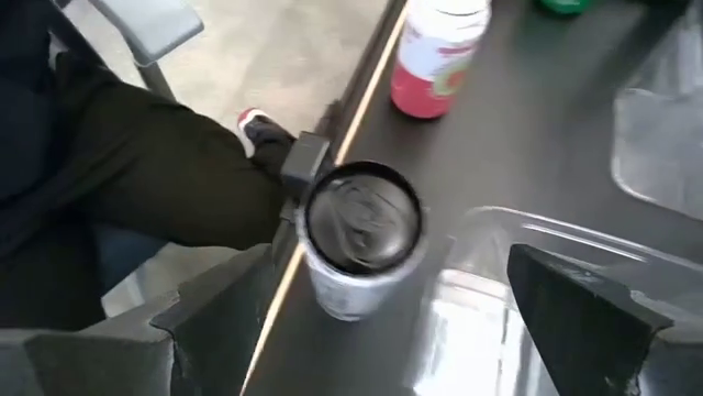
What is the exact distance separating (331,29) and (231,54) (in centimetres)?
42.2

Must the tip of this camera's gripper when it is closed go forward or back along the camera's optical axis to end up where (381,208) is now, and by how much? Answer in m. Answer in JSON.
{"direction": "forward", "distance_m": 0.053}

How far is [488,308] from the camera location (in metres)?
0.293

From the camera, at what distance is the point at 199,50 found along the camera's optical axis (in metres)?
1.391

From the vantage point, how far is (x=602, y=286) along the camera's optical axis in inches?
2.95

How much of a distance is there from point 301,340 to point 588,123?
36.4cm

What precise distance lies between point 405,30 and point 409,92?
59 mm

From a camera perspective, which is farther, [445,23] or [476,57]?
[476,57]

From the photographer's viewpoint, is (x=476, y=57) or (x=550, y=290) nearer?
(x=550, y=290)

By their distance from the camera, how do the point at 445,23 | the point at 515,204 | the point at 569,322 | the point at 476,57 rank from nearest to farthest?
1. the point at 569,322
2. the point at 445,23
3. the point at 515,204
4. the point at 476,57

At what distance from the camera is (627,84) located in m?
0.406

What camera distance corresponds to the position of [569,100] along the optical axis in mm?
391

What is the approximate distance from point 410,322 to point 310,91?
1.184 meters

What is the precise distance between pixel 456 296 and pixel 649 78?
35.4cm

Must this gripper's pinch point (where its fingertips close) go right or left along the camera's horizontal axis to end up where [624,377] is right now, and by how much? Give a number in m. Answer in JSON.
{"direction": "right", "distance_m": 0.038}

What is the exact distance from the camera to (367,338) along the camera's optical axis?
0.279 metres

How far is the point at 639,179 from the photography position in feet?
1.152

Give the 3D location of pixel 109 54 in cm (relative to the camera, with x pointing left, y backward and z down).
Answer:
(88.8, -126.9, -52.2)

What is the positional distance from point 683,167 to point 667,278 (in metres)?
0.128

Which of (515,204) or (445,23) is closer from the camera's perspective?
(445,23)

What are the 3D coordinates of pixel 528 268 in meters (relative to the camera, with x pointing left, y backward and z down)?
(-0.045, -0.093, 0.018)

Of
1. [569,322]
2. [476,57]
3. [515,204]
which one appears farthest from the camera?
[476,57]

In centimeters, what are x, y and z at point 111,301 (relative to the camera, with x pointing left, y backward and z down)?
(64.5, -93.1, 27.0)

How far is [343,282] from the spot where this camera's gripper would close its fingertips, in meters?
0.056

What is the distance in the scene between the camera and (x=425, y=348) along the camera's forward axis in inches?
10.95

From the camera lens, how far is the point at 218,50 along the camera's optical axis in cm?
139.8

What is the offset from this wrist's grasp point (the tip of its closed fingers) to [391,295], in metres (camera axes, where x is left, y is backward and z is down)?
(-0.019, -0.185, 0.060)
